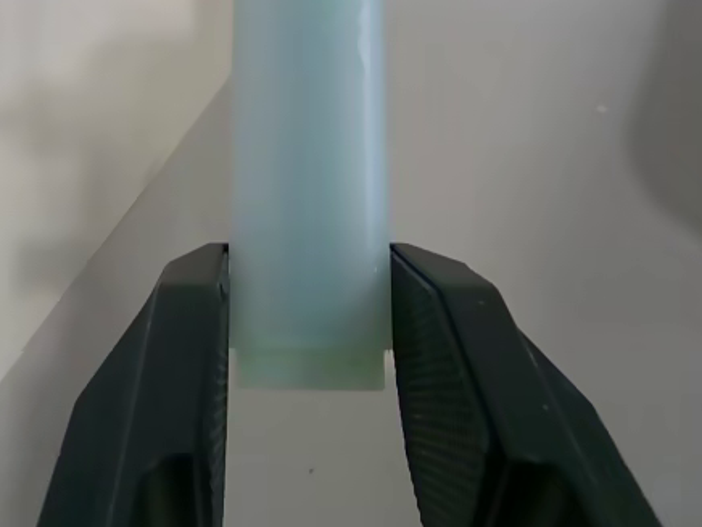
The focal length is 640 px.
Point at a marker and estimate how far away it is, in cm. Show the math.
Pixel: (306, 142)
Edges: (234, 112), (385, 112)
Span in pixels = 385 − 234 = 151 px
True span ≈ 2.3 cm
Depth = focal length × true span ÷ span in pixels = 640 × 2.3 ÷ 151 = 9.7 cm
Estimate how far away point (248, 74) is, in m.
0.10
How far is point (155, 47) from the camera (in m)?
0.20
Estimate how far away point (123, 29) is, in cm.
20.7
